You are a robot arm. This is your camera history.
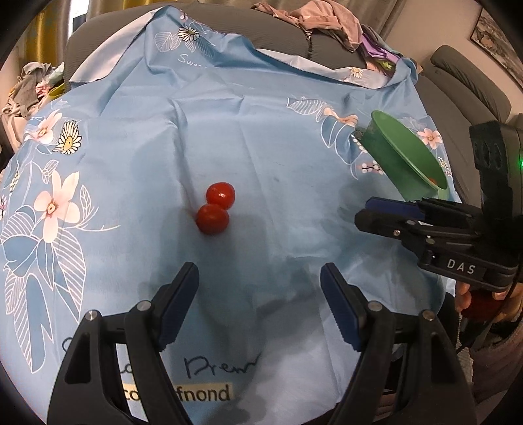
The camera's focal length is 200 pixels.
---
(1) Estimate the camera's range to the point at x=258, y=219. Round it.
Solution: 20 centimetres.
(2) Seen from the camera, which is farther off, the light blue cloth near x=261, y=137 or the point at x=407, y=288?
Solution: The light blue cloth near x=261, y=137.
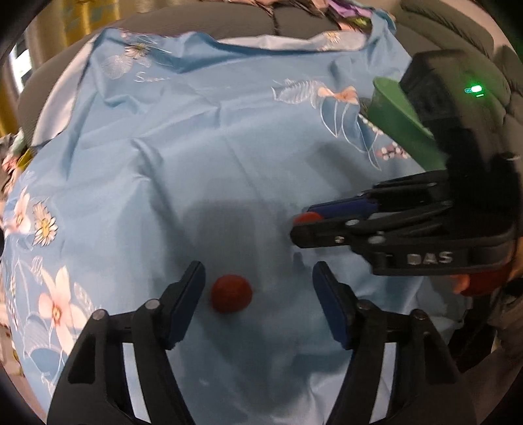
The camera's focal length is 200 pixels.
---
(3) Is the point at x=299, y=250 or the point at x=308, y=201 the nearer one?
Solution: The point at x=299, y=250.
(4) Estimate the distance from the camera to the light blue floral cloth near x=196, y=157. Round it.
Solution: 21 centimetres.
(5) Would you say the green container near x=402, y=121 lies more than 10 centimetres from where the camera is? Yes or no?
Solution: Yes.
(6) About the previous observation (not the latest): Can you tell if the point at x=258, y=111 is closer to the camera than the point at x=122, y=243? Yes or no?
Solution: No.
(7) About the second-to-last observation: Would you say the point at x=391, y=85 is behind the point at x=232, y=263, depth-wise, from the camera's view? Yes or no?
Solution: Yes.
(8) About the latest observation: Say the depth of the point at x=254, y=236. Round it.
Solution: 17 centimetres.
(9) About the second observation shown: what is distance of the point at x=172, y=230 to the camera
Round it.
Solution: 15 centimetres.
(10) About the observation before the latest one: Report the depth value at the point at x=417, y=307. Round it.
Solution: 18 centimetres.
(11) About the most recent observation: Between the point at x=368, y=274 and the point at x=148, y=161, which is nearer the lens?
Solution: The point at x=368, y=274.
